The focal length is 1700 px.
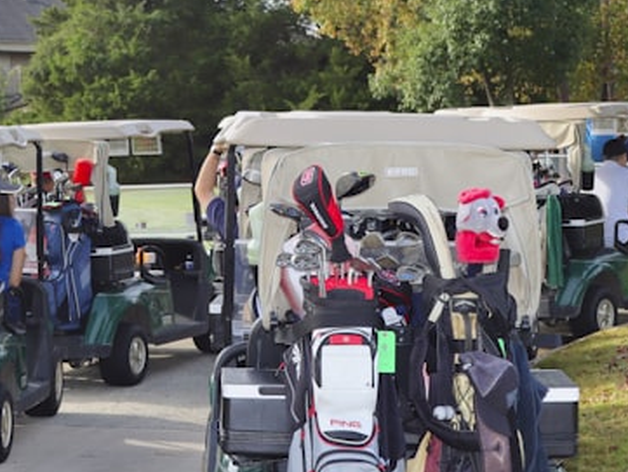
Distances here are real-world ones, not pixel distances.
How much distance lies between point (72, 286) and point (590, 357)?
3796 millimetres

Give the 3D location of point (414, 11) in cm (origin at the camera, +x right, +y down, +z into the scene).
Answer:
(239, -533, 4065)

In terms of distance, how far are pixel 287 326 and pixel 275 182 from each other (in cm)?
145

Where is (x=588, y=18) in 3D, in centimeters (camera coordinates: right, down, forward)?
(633, -501, 3969)

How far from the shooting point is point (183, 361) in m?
13.8

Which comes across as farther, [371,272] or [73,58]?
[73,58]

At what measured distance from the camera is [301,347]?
5242mm

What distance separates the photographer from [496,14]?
36.7m

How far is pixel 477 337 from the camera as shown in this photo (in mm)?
5266

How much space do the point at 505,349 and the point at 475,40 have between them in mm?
31694

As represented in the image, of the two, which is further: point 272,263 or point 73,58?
point 73,58

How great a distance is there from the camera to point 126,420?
427 inches

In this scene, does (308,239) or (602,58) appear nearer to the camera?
(308,239)

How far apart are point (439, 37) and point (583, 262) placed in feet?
80.0

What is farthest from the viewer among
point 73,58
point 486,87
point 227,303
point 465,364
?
point 73,58

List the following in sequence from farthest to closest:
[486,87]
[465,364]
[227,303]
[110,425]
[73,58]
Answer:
[73,58], [486,87], [110,425], [227,303], [465,364]

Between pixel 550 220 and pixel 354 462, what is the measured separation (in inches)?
323

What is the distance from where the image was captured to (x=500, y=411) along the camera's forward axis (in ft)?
16.6

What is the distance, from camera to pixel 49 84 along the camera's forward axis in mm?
49991

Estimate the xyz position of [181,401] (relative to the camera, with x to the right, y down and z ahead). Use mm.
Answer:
(-908, 1134, 11662)

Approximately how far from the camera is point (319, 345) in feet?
16.8

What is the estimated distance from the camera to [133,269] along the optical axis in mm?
12402

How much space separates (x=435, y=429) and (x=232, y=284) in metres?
3.02
